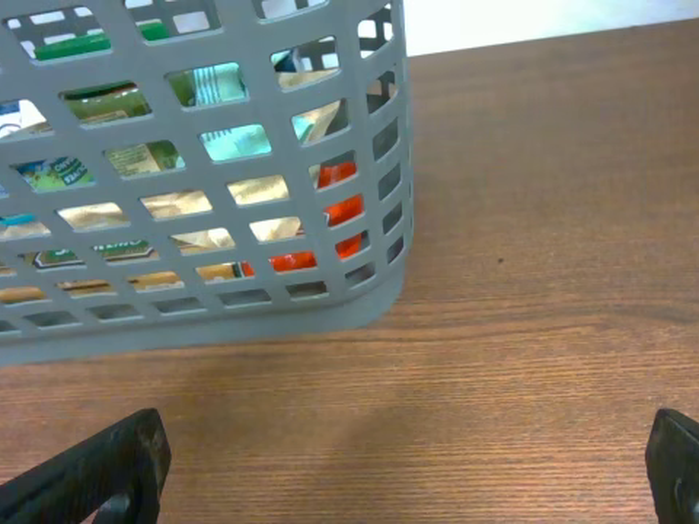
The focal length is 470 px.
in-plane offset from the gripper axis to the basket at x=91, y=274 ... 0.155 m to the left, 0.029 m down.
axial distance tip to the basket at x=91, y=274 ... 0.131 m.
